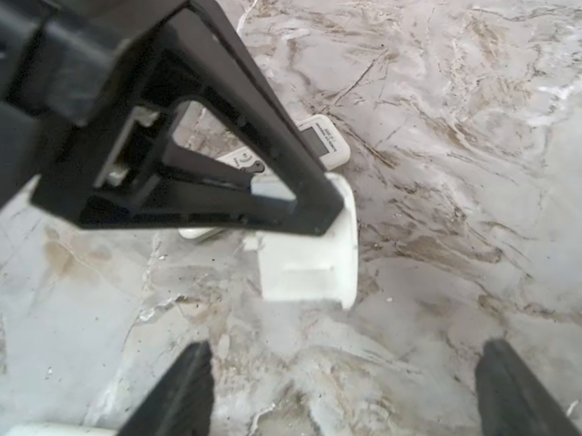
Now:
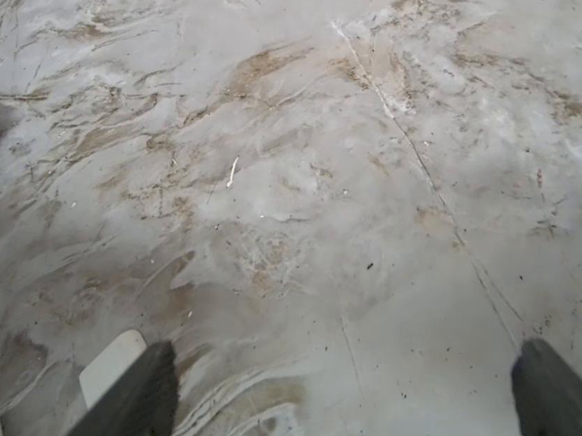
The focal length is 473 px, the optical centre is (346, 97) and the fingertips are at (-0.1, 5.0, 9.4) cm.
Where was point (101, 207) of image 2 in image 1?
[416, 327]
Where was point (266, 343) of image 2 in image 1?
out of view
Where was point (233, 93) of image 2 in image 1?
out of view
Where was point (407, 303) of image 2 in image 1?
out of view
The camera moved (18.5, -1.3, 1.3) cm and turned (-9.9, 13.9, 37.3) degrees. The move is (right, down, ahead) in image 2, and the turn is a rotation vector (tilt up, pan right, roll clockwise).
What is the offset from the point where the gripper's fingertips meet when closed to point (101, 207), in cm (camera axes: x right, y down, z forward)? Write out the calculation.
Same point in image 1: (416, 327)
Lens distortion: small
Without the rotation = (416, 327) rotated by (9.9, -13.9, -37.3) degrees = (397, 186)
Disparity in x = 397 - 101 = 296 px
Pixels from centre = 397 - 346 = 51 px
Depth = (focal length · move right - pixels from centre · move ahead) / disparity = (473 · 18.5 - 51 · 1.3) / 296 = (8750.5 - 66.3) / 296 = 8684.2 / 296 = 29.3 cm
Right of the camera ≈ -15.2 cm
Down from the camera ≈ 6.4 cm
Offset = (right, down, depth) - fingertips = (-15.2, 6.4, 29.3) - (-0.1, 5.0, 9.4) = (-15.1, 1.4, 19.9) cm
Would the fingertips close on that exact spot? no
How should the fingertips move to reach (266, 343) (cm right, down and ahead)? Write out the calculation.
Same point in image 1: out of view, so can't triangulate
Depth ≈ 23.8 cm
Right of the camera ≈ -4.0 cm
Down from the camera ≈ 11.6 cm
Offset = (right, down, depth) - fingertips = (-4.0, 11.6, 23.8) - (-0.1, 5.0, 9.4) = (-3.9, 6.6, 14.4) cm
Would the fingertips close on that exact spot? no
